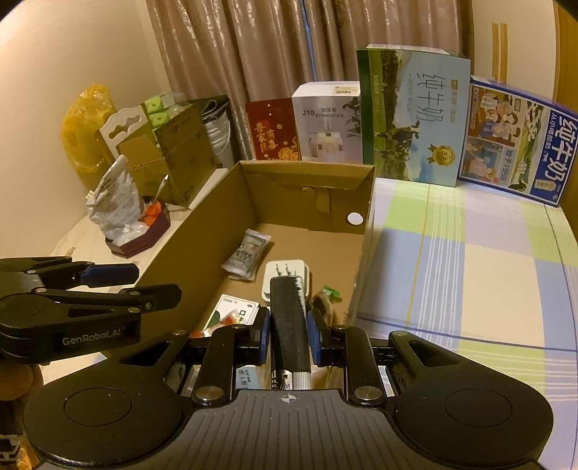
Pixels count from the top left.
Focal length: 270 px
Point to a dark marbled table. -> I can't tell, because I don't see any dark marbled table.
Say which is more distant from the camera: point <243, 269> or point <151, 48>. -> Point <151, 48>
Which is farther away in this picture, point <318, 37> or the worktop at <469, 260>? -> Point <318, 37>
Estimate the distance between the camera and point <271, 238>. -> Roughly 46.0 centimetres
